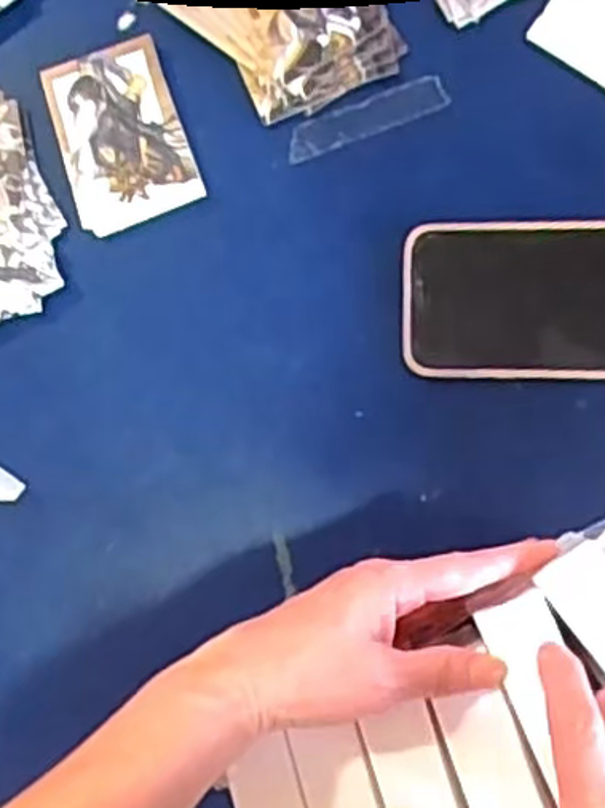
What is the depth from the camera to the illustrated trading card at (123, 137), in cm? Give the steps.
Edge pixels: (89, 54), (148, 220)
Actual span parallel to the image plane ~ 9.4 cm
Apparent span = sqrt((148 - 89)**2 + (220 - 54)**2) = 176 px
Focal length ~ 1010 px
Distance from the camera = focal length * actual span / apparent span = 1010 * 9.4 / 176 = 53.9 cm
